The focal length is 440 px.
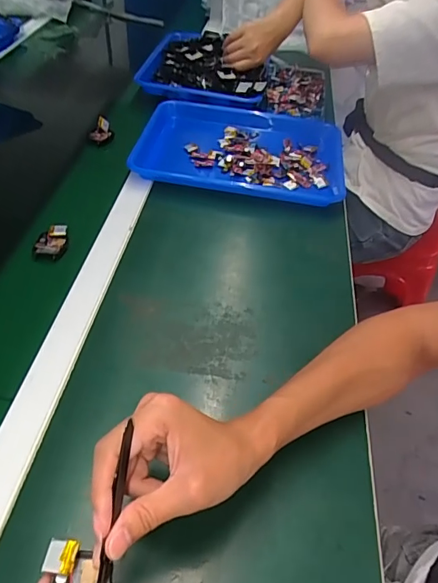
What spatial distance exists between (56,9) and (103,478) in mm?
1266

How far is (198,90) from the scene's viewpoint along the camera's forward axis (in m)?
0.832

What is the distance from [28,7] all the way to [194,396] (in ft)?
3.825

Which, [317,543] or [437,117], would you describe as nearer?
[317,543]

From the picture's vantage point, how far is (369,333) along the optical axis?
0.439 m

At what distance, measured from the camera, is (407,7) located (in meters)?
0.692

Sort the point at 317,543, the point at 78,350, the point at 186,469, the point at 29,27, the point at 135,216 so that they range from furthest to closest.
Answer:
the point at 29,27, the point at 135,216, the point at 78,350, the point at 317,543, the point at 186,469

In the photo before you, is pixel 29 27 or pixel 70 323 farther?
pixel 29 27

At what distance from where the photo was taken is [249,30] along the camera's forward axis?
32.96 inches

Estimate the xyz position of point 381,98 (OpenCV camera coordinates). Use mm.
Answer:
(298, -355, 815)

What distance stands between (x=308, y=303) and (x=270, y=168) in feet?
0.898

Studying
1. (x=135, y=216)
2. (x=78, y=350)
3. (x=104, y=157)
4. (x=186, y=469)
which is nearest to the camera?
(x=186, y=469)

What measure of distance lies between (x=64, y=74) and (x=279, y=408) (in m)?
0.986

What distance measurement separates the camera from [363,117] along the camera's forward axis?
1.098m

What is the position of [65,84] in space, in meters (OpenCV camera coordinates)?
(-0.347, -0.470, 1.005)

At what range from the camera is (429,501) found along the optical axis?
1.077 metres

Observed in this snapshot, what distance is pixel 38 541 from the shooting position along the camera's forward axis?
0.347 meters

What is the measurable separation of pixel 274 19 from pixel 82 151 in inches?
17.43

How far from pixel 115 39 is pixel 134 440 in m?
1.644

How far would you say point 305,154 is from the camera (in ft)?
2.460

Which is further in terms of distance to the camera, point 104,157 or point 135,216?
point 104,157

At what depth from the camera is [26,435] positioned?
398 millimetres

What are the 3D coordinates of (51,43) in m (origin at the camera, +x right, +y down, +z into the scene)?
(-0.463, -0.688, 1.231)
